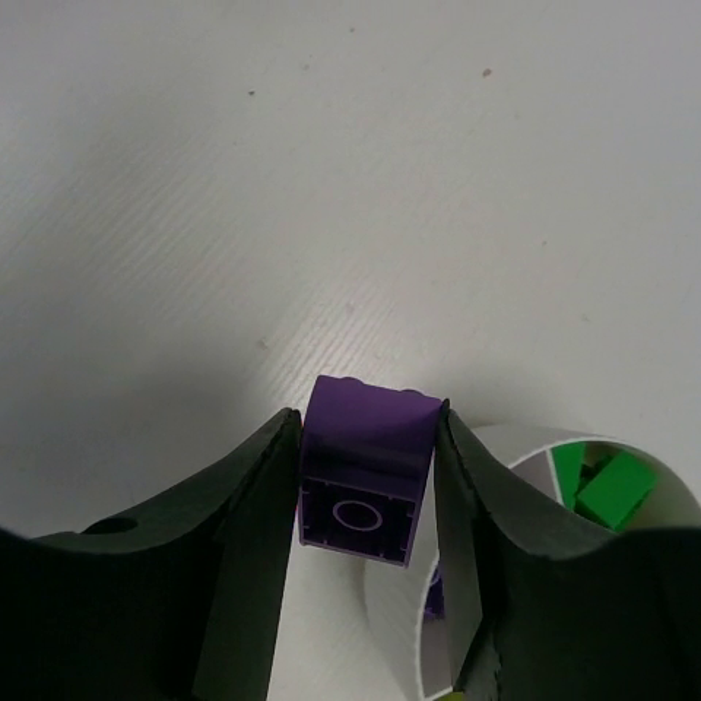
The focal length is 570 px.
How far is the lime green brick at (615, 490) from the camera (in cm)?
23.5
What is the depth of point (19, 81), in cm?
24.7
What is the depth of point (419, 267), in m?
0.308
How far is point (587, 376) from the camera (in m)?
0.343
